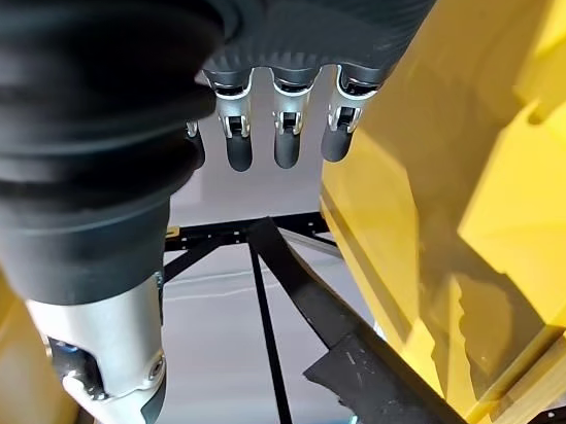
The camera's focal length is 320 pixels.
Operator: Camera distance of pixel (93, 237)? I need it in inches.
Robot: 2.4
Operator: What's the depth of pixel (312, 23) in this frame? I need it in inches.
Robot: 2.8
Operator: Find the depth of pixel (485, 298). I need it in inches.
Robot: 5.4
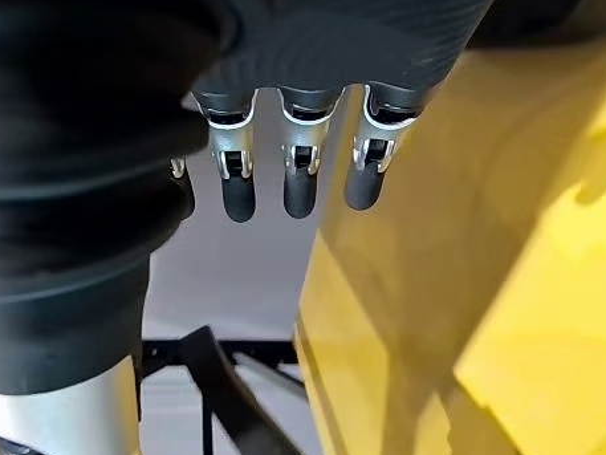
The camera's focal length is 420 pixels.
Operator: Camera distance of pixel (509, 186)? I need it in inches.
Robot: 6.2
Operator: What's the depth of pixel (585, 153) in this frame? I need it in inches.
Robot: 5.3
Operator: Find the depth of pixel (129, 147). I need it in inches.
Robot: 2.1
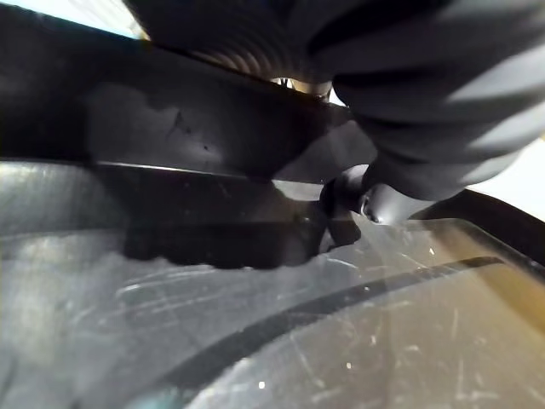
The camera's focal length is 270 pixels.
Operator: Camera distance of pixel (29, 347)? I need it in inches.
Robot: 2.6
Operator: What's the depth of pixel (49, 111) in this frame? I need it in inches.
Robot: 3.8
Operator: Find the depth of pixel (214, 172). I need it in inches.
Robot: 5.4
